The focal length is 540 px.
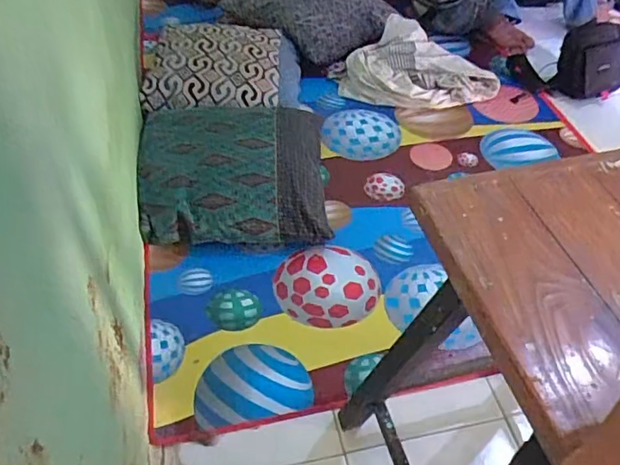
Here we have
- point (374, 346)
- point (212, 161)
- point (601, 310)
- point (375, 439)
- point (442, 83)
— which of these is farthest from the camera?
point (442, 83)

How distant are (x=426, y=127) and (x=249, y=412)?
91.6 centimetres

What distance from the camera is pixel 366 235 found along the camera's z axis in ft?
4.03

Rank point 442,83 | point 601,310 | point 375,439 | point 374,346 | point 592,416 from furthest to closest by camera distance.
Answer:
1. point 442,83
2. point 374,346
3. point 375,439
4. point 601,310
5. point 592,416

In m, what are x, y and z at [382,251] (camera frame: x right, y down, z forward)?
(0.161, 0.043, 1.207)

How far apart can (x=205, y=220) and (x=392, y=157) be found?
1.726 ft

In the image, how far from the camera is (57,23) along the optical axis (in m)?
1.05

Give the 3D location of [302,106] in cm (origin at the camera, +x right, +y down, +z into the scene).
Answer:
(-2.0, -35.4, 152.7)

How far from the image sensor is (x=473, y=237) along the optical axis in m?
0.52

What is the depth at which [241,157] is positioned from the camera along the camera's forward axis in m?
1.21

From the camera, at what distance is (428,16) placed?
174.2 cm

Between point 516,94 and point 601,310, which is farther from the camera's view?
point 516,94

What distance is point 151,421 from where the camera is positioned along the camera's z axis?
91.4cm

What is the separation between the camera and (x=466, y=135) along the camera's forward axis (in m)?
1.49

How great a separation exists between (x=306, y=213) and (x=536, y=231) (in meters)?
0.71

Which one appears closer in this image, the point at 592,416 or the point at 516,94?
the point at 592,416

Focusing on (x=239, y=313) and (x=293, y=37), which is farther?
(x=293, y=37)

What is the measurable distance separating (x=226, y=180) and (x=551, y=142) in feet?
3.00

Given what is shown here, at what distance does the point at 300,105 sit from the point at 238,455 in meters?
0.97

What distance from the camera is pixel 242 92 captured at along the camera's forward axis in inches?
57.57

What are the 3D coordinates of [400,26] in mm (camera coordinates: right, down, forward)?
(274, -622, 1637)

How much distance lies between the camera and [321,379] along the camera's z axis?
39.24 inches

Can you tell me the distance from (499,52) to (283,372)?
1237 mm
